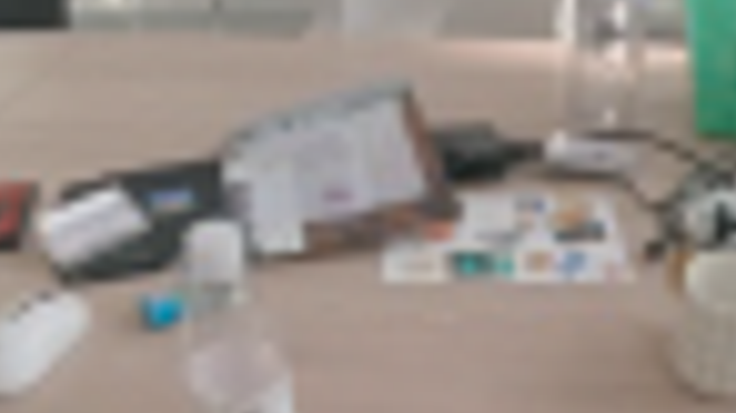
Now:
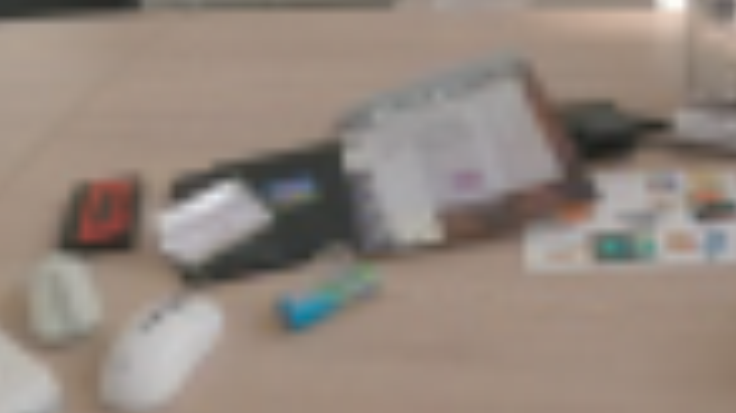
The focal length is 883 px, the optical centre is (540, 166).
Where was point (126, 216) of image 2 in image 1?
[15, 218]
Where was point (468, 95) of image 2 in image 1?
[348, 116]
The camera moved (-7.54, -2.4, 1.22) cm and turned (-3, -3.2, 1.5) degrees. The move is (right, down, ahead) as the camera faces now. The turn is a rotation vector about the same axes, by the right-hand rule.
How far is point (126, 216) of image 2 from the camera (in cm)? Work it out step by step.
In image 1: (15, 218)
Lens distortion: too large to triangulate
Depth ≈ 74.6 cm
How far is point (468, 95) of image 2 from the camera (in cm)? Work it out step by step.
In image 1: (348, 116)
Lens distortion: small
Without the rotation = (348, 116) rotated by (3, 3.2, -1.5) degrees = (397, 75)
Disparity in x = 397 − 468 = -71 px
Pixels from centre = 397 − 540 = -143 px
Depth = (focal length × move right − pixels from centre × move ahead) / disparity = (883 × (-7.54) − (-143) × 1.22) / (-71) = (-6657.82 − (-174.46)) / (-71) = -6483.36 / (-71) = 91.3 cm
